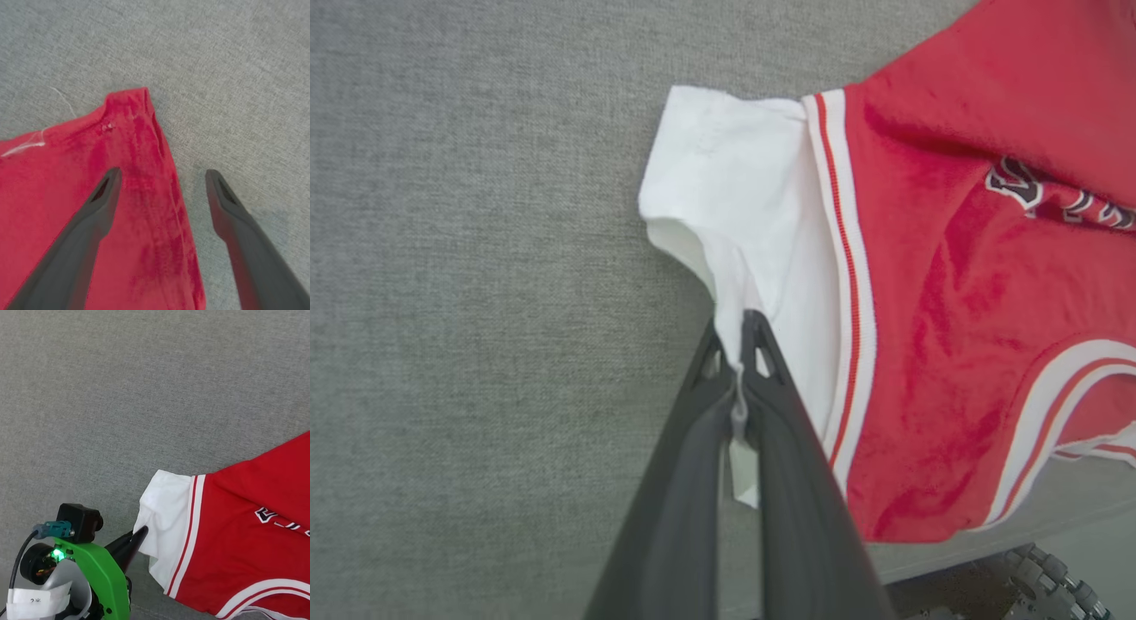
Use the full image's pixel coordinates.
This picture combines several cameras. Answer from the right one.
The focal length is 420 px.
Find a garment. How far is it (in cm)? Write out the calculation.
Position in the image: (974, 284)
Opposite edges: (926, 41), (1044, 464)
Size in pixels = √((1044 − 926)² + (464 − 41)²) = 439 px
Actual size ≈ 17.5 cm
Distance from the camera = focal length × actual size ÷ size in pixels = 420 × 17.5 ÷ 439 = 16.7 cm
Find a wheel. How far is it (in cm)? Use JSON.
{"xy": [1043, 577], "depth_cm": 39.9}
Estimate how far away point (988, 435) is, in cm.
16.4
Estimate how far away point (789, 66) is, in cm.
16.1
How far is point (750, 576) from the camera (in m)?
0.15
